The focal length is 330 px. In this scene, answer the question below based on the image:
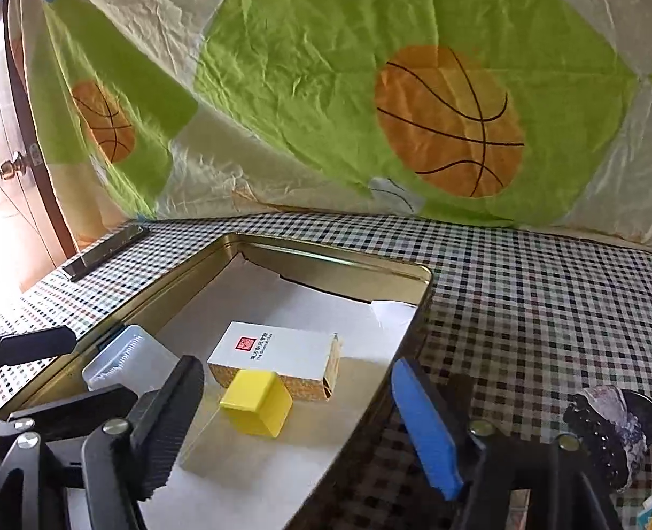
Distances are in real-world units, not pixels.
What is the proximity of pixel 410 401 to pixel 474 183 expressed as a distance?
28.5 cm

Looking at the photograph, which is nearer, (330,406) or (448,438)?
(448,438)

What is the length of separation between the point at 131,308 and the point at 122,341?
0.06 m

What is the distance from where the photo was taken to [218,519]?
12.2cm

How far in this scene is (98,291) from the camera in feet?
1.13

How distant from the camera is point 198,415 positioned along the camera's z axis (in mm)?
182

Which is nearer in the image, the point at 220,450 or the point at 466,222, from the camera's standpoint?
the point at 220,450

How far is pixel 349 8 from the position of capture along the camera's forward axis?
0.832ft

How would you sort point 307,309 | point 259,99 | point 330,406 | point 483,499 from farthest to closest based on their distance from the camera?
point 259,99 → point 307,309 → point 330,406 → point 483,499

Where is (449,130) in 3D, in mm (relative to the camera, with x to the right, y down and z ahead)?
(126, -134, 295)

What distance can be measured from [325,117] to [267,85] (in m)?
0.08

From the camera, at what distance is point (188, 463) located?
15.1cm

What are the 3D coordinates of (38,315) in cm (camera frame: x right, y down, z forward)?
(-37.8, 6.5, 30.7)

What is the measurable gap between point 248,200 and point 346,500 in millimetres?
399

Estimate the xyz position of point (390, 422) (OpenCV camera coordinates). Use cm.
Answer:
(4.0, 9.2, 17.6)

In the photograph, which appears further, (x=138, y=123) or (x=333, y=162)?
(x=138, y=123)

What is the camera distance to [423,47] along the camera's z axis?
0.843ft

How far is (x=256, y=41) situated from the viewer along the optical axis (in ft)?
0.98

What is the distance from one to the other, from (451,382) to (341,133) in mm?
272

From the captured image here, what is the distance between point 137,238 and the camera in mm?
465

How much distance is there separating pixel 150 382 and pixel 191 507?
0.08 meters

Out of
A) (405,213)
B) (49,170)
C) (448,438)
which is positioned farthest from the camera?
(49,170)

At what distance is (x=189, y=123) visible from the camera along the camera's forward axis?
40.2 centimetres
